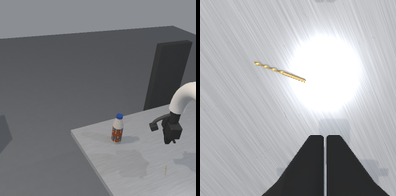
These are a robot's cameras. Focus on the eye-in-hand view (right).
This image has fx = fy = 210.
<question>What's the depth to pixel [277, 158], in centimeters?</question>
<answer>about 26.6 cm</answer>
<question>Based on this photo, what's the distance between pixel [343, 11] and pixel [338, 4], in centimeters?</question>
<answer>about 0.7 cm</answer>
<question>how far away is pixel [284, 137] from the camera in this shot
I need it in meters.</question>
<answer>about 0.250 m</answer>
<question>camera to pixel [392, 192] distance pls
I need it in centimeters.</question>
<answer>about 27.5 cm</answer>
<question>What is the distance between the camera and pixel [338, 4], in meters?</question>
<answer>about 0.174 m</answer>
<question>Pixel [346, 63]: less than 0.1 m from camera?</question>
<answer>no</answer>
